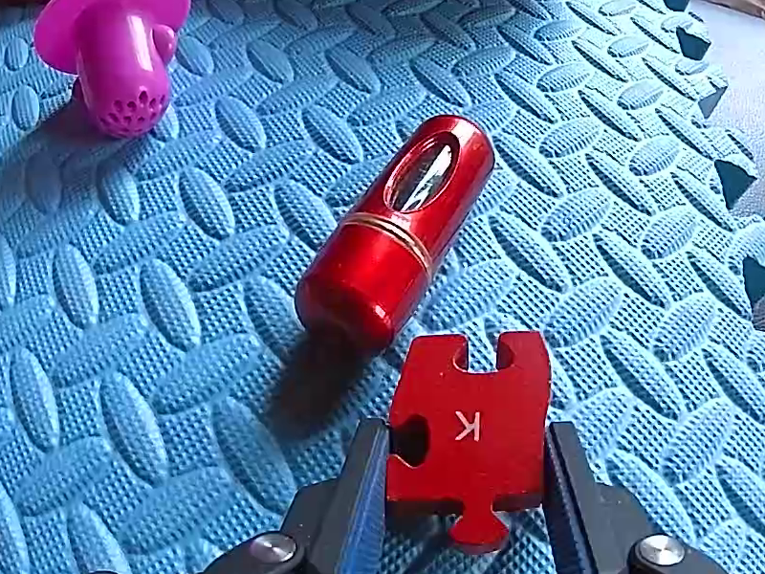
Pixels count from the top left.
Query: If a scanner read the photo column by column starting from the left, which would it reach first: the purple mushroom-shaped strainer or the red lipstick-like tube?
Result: the purple mushroom-shaped strainer
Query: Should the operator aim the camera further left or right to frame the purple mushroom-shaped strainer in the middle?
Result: left
